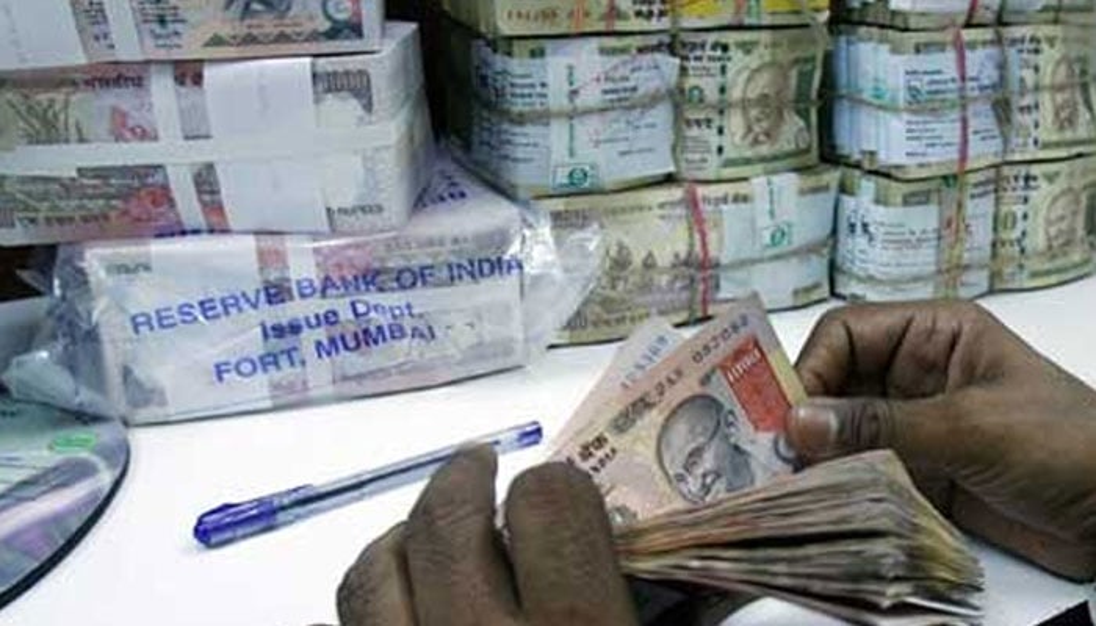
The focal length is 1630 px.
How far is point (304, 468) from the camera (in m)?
0.65
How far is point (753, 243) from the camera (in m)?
0.75
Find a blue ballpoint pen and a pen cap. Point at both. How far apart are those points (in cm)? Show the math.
Blue ballpoint pen: pixel (342, 490), depth ≈ 62.0 cm
Pen cap: pixel (241, 518), depth ≈ 60.2 cm
Gap across the image ≈ 3.6 cm
Depth gap = 62.0 - 60.2 = 1.8 cm
Straight-line distance = sqrt(gap across the image^2 + depth gap^2) = sqrt(3.6^2 + 1.8^2) = 4.0 cm
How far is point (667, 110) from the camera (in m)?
0.73
